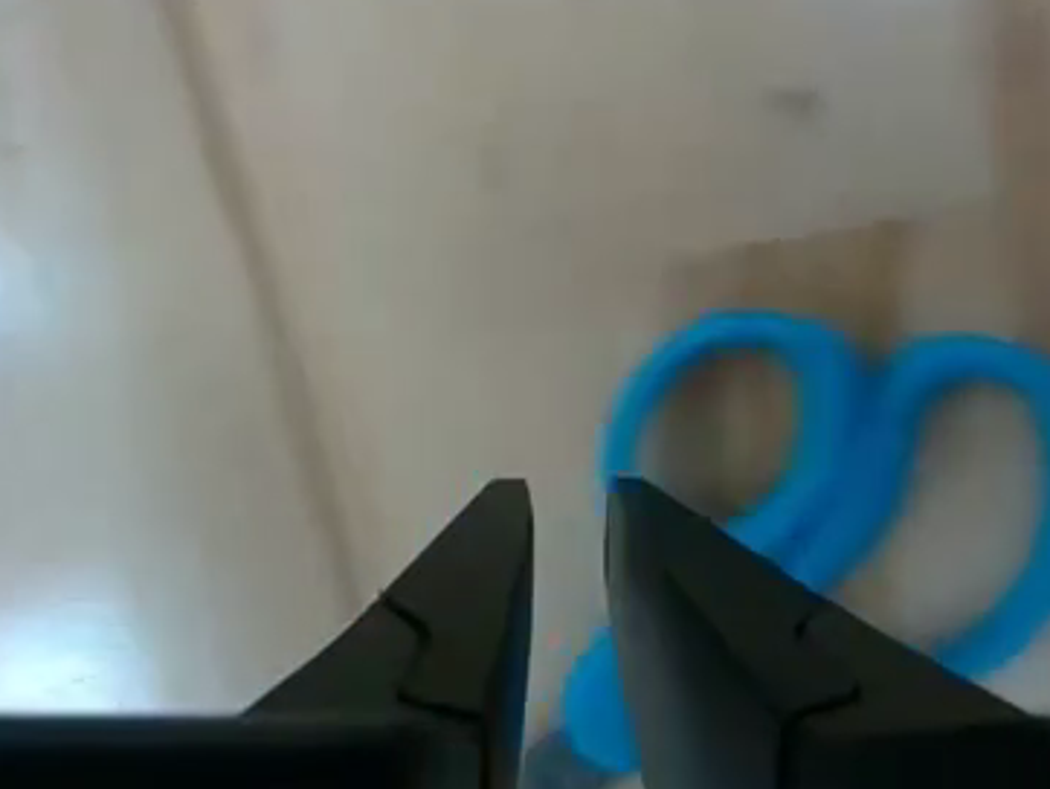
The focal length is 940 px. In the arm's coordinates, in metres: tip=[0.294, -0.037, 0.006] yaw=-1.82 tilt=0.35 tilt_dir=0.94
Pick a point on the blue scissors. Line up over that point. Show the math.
Blue scissors: pixel (816, 526)
Where the gripper would land: (612, 457)
Offset right in the picture ≈ 0.027 m
Offset up in the picture ≈ -0.004 m
Picture right, in the arm's axes = (cos(yaw), sin(yaw)) = (cos(-1.82), sin(-1.82)) = (-0.247, -0.969)
Picture up, in the arm's axes = (-sin(yaw), cos(yaw)) = (0.969, -0.247)
Move = offset right × picture right + offset up × picture up = 0.027 × (-0.247, -0.969) + (-0.004) × (0.969, -0.247) = (-0.011, -0.025) m
Target = tip + move = (0.294, -0.037) + (-0.011, -0.025) = (0.283, -0.062) m
Length of the move = √((-0.011)² + (-0.025)²) = 0.027 m
Already lined up (within 0.02 m)? 0.027 ≥ 0.02, so no
